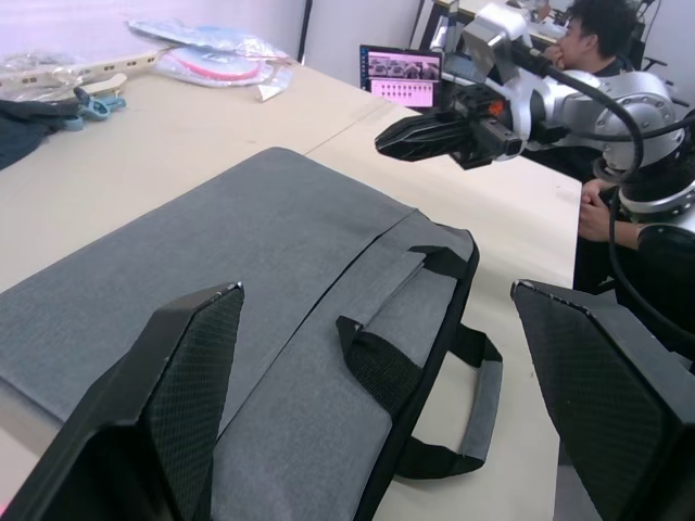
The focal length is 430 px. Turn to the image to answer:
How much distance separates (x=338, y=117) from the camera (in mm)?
732

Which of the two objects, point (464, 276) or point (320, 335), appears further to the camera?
point (464, 276)

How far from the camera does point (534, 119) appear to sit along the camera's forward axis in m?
0.347

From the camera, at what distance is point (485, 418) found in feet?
1.083

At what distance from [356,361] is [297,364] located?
0.040 metres

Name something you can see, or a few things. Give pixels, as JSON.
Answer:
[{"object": "person", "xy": [593, 45]}, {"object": "lit screen", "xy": [400, 74]}]

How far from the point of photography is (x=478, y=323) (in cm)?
41.6

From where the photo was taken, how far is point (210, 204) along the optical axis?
40.0 centimetres

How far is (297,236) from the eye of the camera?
383 millimetres

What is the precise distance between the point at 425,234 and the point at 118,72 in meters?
0.527

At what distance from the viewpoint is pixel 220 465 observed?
227mm

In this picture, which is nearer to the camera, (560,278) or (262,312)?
(262,312)

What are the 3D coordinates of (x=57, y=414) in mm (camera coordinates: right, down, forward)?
(-159, 85, 235)

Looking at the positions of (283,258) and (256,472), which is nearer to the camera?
(256,472)

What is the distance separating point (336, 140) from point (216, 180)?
279 mm

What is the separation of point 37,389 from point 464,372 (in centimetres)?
30.4

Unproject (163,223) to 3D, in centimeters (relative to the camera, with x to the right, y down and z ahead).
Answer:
(-15.5, -3.2, 36.6)

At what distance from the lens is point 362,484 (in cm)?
23.6
